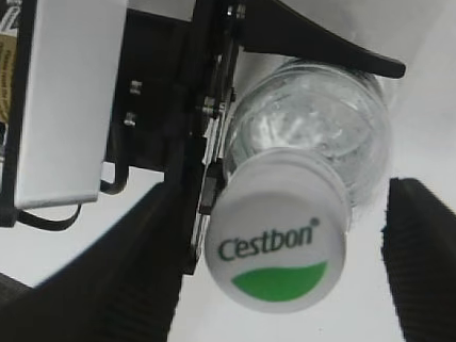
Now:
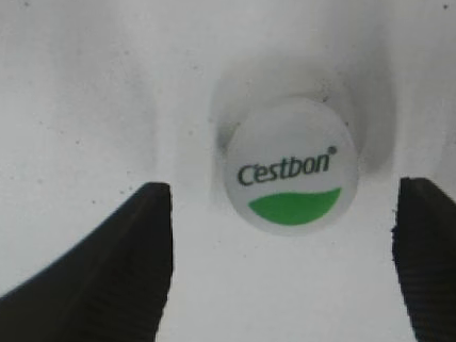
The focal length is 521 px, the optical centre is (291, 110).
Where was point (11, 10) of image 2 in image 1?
out of view
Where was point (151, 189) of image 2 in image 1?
on the gripper
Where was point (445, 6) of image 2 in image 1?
out of view
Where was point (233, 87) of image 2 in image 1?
out of view
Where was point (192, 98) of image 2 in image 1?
out of view
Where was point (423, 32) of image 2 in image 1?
out of view
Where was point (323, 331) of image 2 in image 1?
out of view
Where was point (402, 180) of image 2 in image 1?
on the gripper
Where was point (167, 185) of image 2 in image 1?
on the gripper
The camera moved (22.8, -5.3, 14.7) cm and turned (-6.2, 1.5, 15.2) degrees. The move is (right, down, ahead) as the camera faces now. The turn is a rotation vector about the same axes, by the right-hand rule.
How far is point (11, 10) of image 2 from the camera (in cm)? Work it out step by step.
In image 1: out of view, so can't triangulate
Depth by eye ≈ 11.4 cm
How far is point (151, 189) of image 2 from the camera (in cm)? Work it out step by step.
In image 1: it moves with the camera, so can't triangulate
Depth by eye ≈ 11.2 cm
